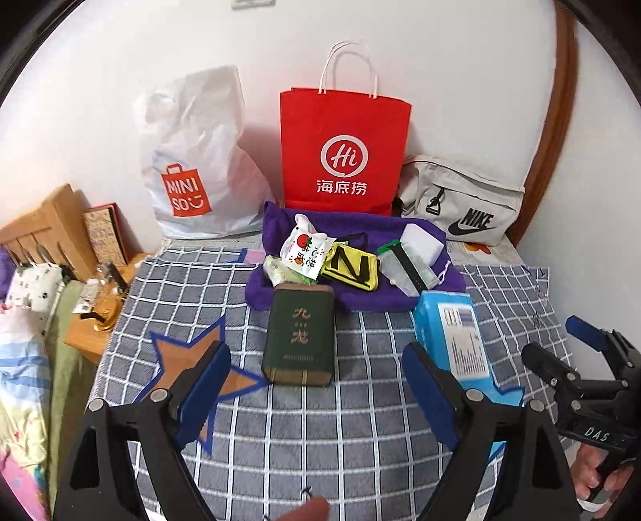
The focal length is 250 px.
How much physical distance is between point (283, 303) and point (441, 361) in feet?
0.696

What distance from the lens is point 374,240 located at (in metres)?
0.487

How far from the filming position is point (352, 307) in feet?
1.189

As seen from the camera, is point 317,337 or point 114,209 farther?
point 114,209

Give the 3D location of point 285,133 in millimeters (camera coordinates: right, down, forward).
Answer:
(-55, -255, 377)

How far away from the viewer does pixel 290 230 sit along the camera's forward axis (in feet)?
1.586

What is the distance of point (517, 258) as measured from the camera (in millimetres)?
509

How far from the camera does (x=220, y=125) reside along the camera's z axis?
0.977 ft

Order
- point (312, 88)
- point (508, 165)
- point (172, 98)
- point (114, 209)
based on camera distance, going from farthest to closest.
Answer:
point (114, 209) > point (508, 165) > point (312, 88) > point (172, 98)

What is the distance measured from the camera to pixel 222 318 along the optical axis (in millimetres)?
355

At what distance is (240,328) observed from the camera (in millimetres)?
344

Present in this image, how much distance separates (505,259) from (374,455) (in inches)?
22.21

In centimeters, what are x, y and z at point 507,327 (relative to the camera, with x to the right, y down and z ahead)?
(35.7, 9.1, 35.3)

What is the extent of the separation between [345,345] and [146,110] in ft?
1.568

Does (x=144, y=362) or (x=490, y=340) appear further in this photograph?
(x=490, y=340)

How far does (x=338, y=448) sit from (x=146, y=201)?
753mm

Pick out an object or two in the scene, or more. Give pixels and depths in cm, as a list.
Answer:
- purple cloth [361,299]: 35.4 cm
- checked blanket [321,433]: 25.3 cm
- green box [299,335]: 27.6 cm
- white block [423,241]: 43.2 cm
- red bag [345,152]: 40.1 cm
- grey pouch [405,269]: 41.9 cm

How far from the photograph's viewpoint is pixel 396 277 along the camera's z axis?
0.413 m
